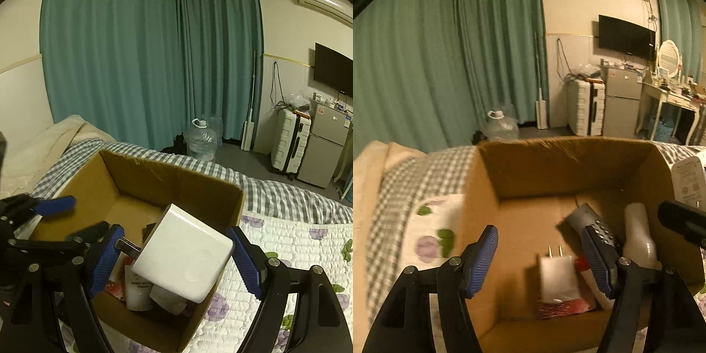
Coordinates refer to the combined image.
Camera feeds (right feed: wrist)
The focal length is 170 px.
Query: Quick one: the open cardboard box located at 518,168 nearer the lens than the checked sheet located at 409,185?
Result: Yes.
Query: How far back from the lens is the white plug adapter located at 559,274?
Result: Approx. 16.0 cm.
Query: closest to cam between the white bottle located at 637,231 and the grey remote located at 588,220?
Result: The white bottle.
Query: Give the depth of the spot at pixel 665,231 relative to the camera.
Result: Approx. 14.1 cm.
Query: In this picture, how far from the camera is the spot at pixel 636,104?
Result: Approx. 133.2 cm.
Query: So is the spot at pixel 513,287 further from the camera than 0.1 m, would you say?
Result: Yes.
